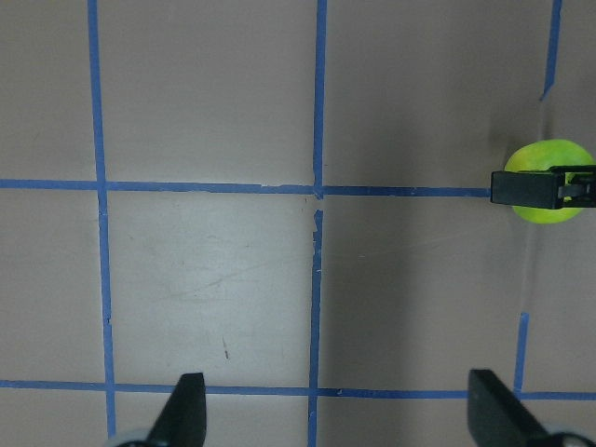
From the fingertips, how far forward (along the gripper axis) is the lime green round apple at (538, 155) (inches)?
10.8
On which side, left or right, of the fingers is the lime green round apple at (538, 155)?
right
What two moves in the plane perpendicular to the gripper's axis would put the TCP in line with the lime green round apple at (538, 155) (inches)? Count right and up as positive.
8.6, 3.7
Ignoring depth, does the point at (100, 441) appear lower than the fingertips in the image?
yes
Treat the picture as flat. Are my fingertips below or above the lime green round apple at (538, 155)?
below
